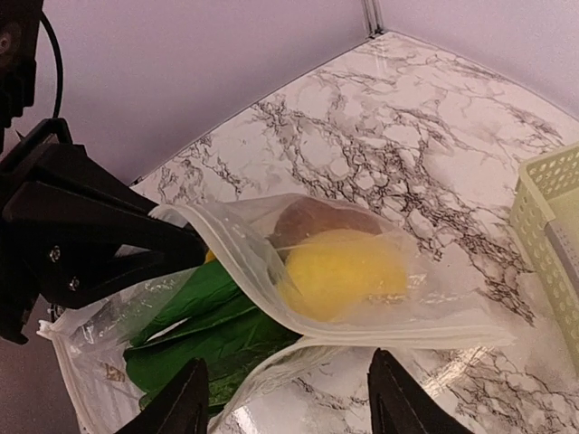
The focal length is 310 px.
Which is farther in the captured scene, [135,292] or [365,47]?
[365,47]

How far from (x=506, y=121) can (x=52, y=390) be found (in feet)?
2.595

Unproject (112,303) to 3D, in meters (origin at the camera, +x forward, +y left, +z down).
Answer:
(0.165, 0.103, 0.054)

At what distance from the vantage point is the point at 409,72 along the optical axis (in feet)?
1.568

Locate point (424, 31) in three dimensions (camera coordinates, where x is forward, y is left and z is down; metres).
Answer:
(0.528, -0.298, -0.384)

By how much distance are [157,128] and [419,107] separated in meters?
0.474

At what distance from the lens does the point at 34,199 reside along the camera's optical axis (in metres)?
0.090

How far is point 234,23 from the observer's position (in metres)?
0.513

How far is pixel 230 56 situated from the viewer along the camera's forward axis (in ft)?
1.813

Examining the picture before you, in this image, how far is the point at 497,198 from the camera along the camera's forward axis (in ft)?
0.989

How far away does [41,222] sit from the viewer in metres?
0.088

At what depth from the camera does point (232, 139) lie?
51.7 centimetres

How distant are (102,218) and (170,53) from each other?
0.508 meters

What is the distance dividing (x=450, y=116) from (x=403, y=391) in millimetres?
431

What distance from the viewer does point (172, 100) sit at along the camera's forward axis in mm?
548

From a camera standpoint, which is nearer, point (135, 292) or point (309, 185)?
point (135, 292)

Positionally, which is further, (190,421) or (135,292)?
(135,292)

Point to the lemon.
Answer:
[339,272]
